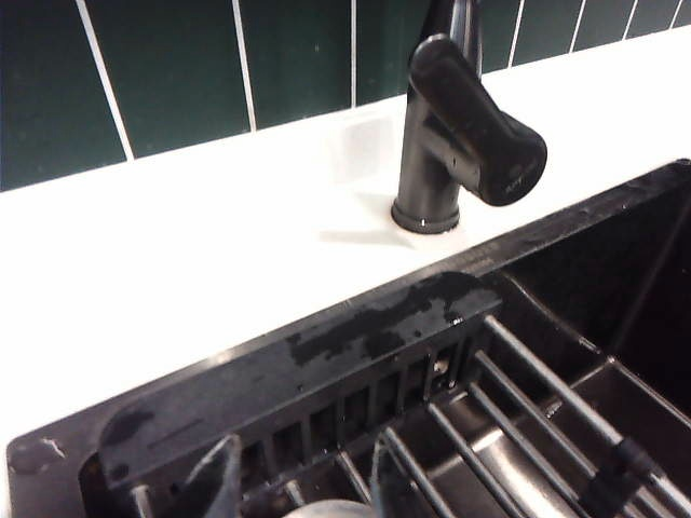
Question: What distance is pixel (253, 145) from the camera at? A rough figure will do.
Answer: 0.32 meters

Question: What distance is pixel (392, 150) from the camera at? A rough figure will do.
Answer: 0.38 meters

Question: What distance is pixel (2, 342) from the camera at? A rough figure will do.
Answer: 0.26 meters

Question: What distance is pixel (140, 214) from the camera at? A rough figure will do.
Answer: 0.30 meters

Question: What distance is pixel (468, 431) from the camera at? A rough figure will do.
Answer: 0.30 meters

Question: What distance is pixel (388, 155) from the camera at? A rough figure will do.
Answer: 0.38 meters

